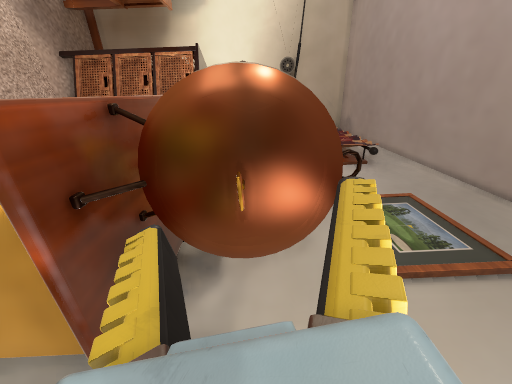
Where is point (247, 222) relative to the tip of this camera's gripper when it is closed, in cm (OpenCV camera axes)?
(-0.7, 1.7, 12.3)

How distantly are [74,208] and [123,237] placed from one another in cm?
9.1

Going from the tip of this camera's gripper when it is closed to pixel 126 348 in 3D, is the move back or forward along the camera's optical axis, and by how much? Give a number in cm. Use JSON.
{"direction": "back", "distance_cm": 7.5}

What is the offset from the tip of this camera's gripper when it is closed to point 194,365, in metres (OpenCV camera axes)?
(-0.009, 0.016, -0.095)

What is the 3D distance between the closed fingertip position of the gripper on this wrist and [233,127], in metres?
0.114

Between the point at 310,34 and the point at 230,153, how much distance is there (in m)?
2.267

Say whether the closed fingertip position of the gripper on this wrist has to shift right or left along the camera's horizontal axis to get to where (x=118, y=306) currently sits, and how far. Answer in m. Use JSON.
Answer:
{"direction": "left", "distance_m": 0.046}

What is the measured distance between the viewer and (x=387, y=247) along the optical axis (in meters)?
0.077

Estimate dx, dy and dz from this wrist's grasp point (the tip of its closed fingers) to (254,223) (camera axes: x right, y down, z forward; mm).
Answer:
(1, 19, 123)

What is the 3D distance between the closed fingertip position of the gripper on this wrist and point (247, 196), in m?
0.110

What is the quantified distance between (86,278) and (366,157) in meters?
1.445

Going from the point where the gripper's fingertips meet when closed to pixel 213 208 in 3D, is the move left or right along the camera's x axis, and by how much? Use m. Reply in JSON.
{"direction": "left", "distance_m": 0.045}

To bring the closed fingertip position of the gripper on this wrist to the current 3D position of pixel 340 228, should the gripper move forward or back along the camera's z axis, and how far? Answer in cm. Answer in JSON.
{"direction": "back", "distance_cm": 5.1}

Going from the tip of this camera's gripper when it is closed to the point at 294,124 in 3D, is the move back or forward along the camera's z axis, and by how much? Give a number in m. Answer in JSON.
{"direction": "forward", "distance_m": 0.079}

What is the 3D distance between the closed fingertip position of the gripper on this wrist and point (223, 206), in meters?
0.118

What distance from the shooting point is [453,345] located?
0.363 meters

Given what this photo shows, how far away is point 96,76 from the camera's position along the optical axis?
1.604 metres

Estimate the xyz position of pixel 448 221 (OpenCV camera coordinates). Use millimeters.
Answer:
(567, 87, 658)

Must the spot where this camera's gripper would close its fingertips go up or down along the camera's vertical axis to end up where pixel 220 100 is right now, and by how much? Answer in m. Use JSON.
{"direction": "up", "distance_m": 0.103}

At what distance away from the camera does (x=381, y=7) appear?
1499 millimetres
